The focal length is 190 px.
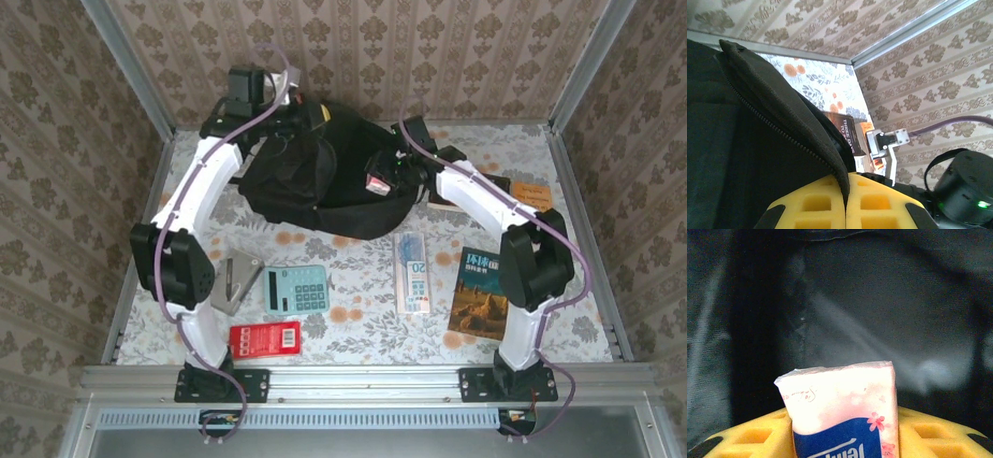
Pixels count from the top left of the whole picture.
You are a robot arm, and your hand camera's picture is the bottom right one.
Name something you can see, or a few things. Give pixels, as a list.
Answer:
- bag [878,314]

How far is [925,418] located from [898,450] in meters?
0.02

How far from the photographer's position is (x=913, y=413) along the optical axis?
80mm

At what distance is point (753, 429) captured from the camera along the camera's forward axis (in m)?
0.07

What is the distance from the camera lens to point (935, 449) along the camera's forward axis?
58 mm

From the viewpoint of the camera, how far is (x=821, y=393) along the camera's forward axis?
0.239 ft

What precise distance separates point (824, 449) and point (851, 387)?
0.084 feet

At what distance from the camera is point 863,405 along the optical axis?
7.3 centimetres

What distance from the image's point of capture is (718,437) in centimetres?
6.4

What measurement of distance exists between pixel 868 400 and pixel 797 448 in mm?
33

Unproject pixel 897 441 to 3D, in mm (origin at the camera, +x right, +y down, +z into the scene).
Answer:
(22, 38, 72)

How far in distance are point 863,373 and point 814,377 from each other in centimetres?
1.9

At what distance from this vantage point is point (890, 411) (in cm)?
7.2

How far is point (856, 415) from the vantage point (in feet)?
0.24

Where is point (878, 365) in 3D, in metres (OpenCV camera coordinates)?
(0.014, 0.009, 0.074)
